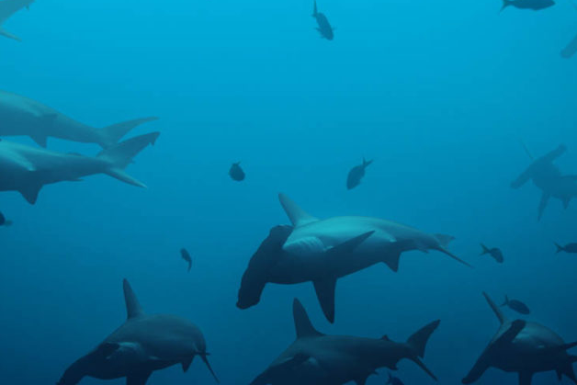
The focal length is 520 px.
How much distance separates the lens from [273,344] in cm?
2007

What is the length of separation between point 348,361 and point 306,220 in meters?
1.45

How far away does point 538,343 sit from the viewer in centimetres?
511

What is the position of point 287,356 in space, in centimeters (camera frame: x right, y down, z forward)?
(-1, 162, 506)

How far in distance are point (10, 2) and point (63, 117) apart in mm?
1975

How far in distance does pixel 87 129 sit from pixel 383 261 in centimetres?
462

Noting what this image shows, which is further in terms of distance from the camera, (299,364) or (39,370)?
(39,370)

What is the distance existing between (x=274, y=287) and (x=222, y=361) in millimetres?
4132

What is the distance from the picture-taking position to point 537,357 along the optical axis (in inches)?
206

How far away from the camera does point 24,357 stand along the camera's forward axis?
1920 cm

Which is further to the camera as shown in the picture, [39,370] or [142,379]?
[39,370]

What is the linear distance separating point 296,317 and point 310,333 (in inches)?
9.6

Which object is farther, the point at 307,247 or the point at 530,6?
the point at 530,6

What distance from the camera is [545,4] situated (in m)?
7.34

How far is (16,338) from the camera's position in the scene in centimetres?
2061

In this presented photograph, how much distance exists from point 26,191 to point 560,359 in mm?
5608

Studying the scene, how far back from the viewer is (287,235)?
3696 millimetres

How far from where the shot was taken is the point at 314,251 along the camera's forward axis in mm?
4000

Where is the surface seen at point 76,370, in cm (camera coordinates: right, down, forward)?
(-182, 155, 452)

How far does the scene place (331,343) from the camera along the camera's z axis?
5136 millimetres

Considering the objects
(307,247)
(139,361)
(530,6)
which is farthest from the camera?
(530,6)

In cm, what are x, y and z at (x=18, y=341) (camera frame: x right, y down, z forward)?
(-1042, 582, 2049)

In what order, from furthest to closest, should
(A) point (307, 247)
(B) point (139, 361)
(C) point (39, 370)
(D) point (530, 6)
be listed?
(C) point (39, 370) → (D) point (530, 6) → (B) point (139, 361) → (A) point (307, 247)
